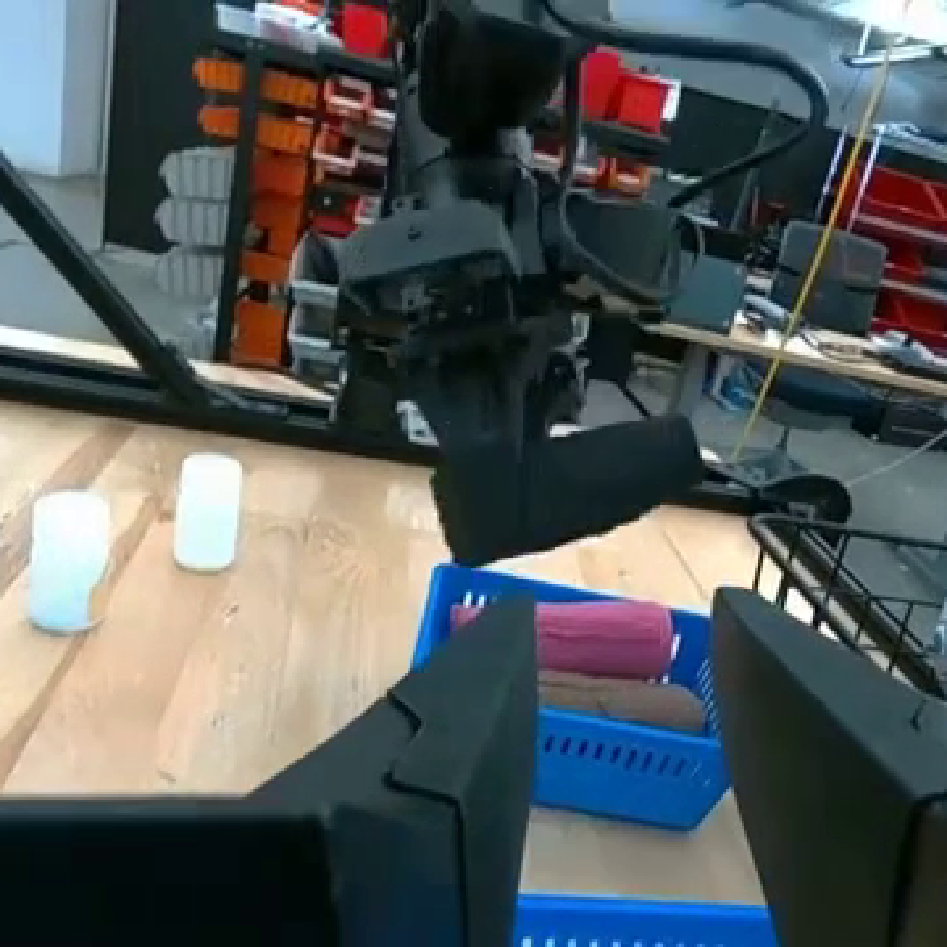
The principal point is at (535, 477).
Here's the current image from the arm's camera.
Compute the position of the small white bottle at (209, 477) relative to the camera in millimetres. Axis convention: x right, y down, z forward. Answer: (-189, -1, 476)
